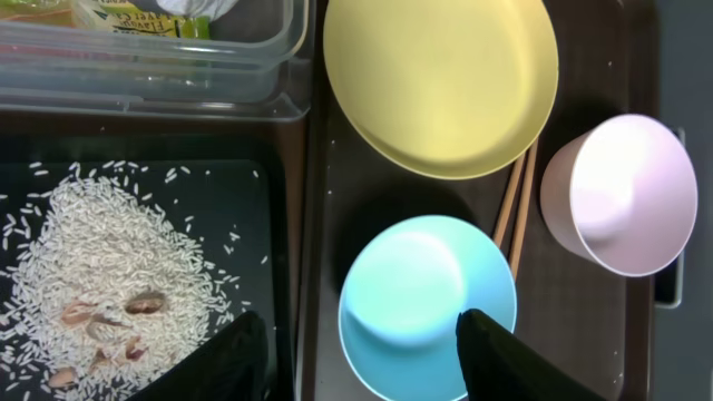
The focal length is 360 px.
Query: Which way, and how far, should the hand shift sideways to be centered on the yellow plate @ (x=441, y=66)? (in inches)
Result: Right by 2.5 inches
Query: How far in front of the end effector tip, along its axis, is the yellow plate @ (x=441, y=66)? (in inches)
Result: Around 8.9 inches
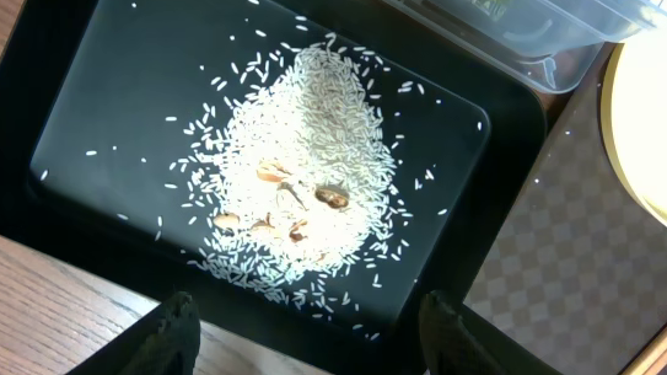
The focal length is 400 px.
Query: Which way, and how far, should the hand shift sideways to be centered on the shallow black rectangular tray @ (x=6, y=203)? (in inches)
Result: Left by 6.6 inches
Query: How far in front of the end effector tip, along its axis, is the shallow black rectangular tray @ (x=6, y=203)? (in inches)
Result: Around 4.7 inches
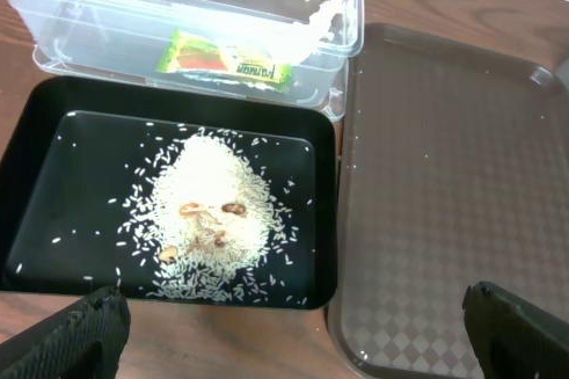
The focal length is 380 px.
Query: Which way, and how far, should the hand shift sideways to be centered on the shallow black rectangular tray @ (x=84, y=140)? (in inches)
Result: Left by 7.8 inches
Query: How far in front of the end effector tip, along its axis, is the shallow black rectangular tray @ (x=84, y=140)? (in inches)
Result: Around 10.1 inches
